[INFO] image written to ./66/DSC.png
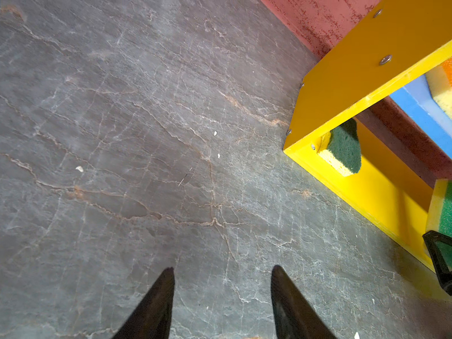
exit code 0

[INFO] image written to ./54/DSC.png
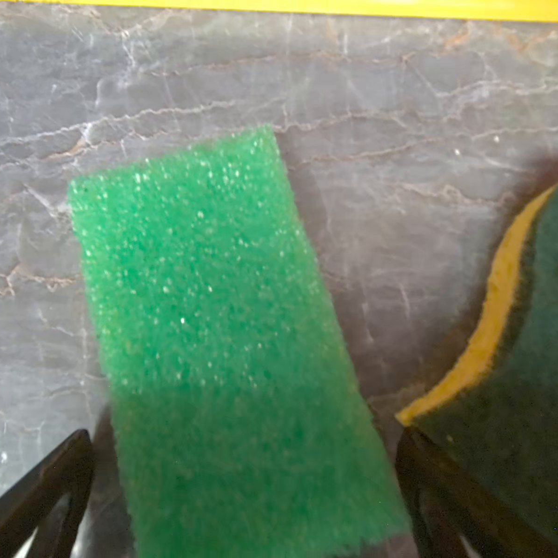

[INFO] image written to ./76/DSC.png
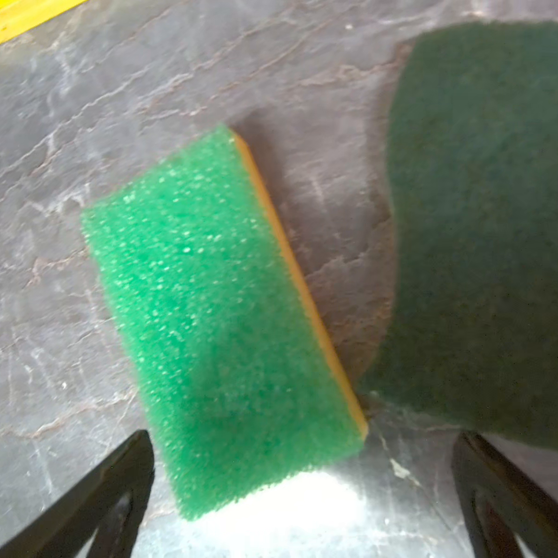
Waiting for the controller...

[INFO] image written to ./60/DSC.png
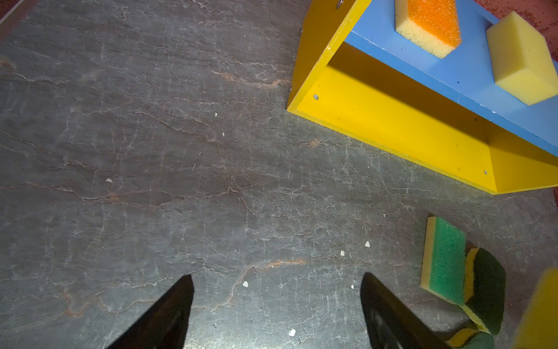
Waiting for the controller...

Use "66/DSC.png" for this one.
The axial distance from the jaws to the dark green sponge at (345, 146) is 22 cm.
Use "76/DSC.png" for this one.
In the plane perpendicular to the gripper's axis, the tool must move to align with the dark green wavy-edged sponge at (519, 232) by 8 cm right and 5 cm up.
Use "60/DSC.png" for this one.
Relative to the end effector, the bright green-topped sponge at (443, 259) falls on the right.
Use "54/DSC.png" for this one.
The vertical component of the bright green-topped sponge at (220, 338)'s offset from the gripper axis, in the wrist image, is 3 cm up.
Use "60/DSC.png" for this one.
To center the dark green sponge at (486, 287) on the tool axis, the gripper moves 35 cm right and 22 cm down.
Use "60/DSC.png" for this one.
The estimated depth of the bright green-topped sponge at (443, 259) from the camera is 32 cm.
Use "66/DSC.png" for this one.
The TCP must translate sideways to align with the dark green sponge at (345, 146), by 20 cm right.
